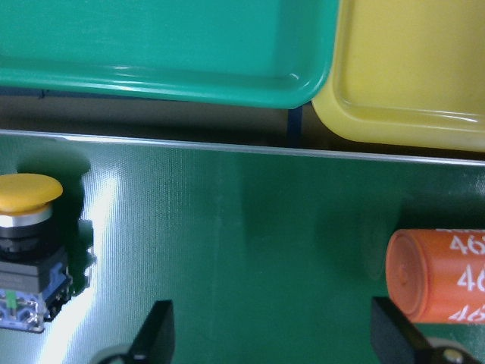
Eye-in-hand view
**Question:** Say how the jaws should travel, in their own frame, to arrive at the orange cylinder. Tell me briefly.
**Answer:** Roughly 8.0 centimetres right, 1.2 centimetres up and 0.7 centimetres forward.

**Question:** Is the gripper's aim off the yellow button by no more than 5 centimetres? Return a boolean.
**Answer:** False

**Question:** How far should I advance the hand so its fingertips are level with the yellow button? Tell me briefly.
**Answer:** About 1.8 centimetres along the axis.

